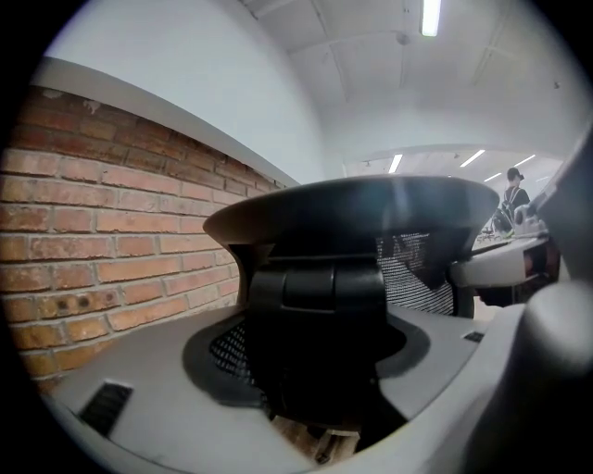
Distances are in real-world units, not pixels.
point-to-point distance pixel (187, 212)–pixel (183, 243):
10 cm
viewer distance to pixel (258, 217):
7 cm
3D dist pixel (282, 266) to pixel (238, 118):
57 cm
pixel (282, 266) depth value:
8 cm
